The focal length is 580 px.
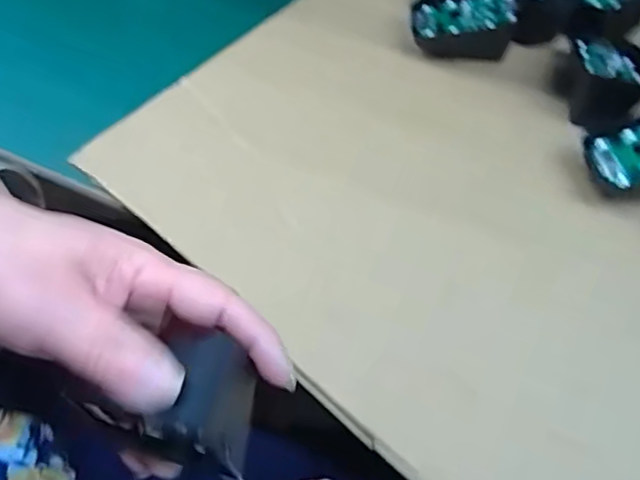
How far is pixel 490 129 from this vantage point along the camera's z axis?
36.0 cm

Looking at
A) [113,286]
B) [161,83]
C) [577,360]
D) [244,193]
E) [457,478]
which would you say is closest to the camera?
[113,286]

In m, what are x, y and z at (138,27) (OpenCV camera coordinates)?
(-0.132, -0.154, 0.403)

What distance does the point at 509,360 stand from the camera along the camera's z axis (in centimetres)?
29.1

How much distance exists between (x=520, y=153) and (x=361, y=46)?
0.131 meters

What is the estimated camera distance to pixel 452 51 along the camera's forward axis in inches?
15.06

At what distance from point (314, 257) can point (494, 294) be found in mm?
95

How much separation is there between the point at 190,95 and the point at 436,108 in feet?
0.517

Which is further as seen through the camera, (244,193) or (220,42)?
(220,42)

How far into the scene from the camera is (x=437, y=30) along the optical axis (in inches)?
14.69

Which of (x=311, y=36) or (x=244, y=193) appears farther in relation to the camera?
(x=311, y=36)

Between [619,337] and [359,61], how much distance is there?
22.5 cm

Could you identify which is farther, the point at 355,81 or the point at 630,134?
the point at 355,81

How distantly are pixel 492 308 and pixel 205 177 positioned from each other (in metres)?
0.171

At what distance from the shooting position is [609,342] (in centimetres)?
30.0

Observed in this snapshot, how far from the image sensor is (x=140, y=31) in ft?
1.318

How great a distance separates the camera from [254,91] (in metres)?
0.364

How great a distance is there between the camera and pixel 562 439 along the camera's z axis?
0.276 meters

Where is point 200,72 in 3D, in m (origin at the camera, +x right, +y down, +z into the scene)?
(-0.079, -0.111, 0.372)

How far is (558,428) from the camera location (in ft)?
0.913

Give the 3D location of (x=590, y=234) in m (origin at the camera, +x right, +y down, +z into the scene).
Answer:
(0.148, -0.004, 0.328)

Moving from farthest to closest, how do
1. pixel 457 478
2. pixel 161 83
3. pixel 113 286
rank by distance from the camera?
pixel 161 83
pixel 457 478
pixel 113 286

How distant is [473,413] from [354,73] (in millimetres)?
221
